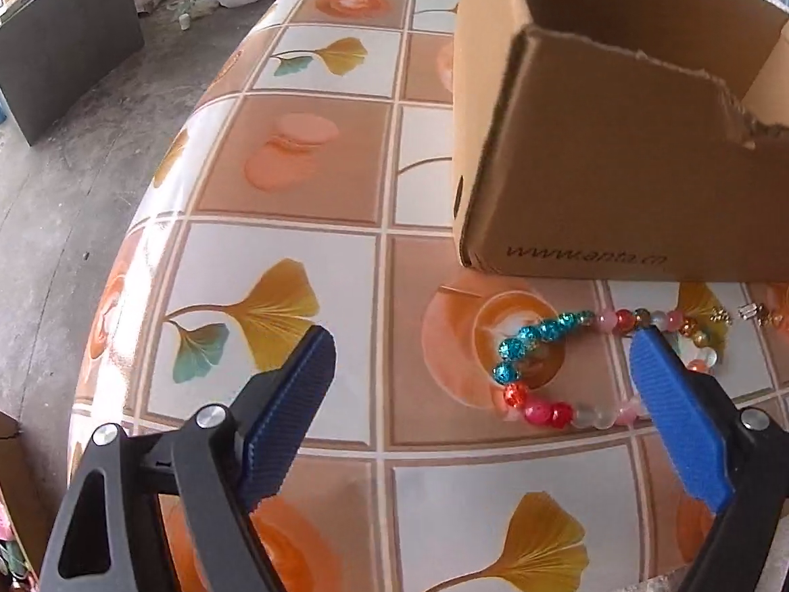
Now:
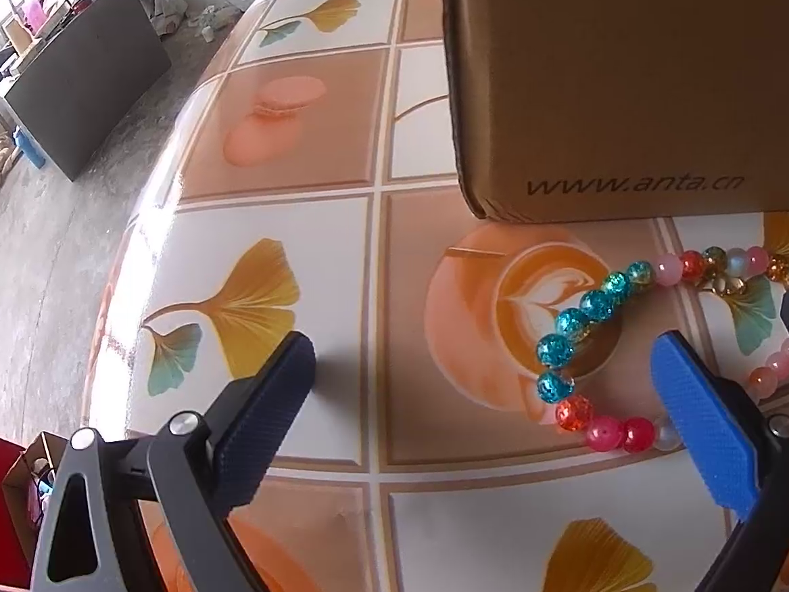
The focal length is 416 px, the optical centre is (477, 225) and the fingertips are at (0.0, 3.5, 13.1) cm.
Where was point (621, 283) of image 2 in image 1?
[570, 320]
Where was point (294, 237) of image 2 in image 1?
[312, 260]
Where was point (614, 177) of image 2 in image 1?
[571, 249]
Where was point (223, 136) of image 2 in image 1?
[243, 157]
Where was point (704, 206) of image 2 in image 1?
[633, 275]
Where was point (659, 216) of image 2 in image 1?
[598, 278]
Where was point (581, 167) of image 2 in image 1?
[549, 241]
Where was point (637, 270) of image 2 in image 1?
[584, 316]
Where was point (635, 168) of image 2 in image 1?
[587, 244]
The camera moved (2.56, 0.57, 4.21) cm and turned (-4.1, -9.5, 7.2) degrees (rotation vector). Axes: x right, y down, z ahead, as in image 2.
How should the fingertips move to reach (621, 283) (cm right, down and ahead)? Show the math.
In image 1: (570, 320)
Lens distortion: too large to triangulate
Depth by eye ≈ 11.9 cm
Right of the camera ≈ 4.3 cm
Down from the camera ≈ 1.8 cm
From the fingertips = (right, down, depth) - fingertips = (4.3, 1.8, 11.9) - (0.0, 3.5, 13.1) = (4.3, -1.7, -1.2) cm
If I closed now, would that point be between the fingertips? no
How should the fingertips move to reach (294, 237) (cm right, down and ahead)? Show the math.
In image 1: (312, 260)
Lens distortion: small
With the camera's turn undone = (312, 260) rotated by (4.1, 9.5, -7.2) degrees = (391, 244)
Shift in x = 391 - 294 = 97 px
Pixels from centre = 391 - 477 = -86 px
Depth = (focal length · move right - pixels from centre · move ahead) / shift = (416 · 2.56 - (-86) · 4.21) / 97 = (1064.96 - (-362.06)) / 97 = 1427.02 / 97 = 14.7 cm
Right of the camera ≈ -6.9 cm
Down from the camera ≈ 0.4 cm
From the fingertips = (right, down, depth) - fingertips = (-6.9, 0.4, 14.7) - (0.0, 3.5, 13.1) = (-6.9, -3.1, 1.6) cm
If I closed now, would that point be between the fingertips? no
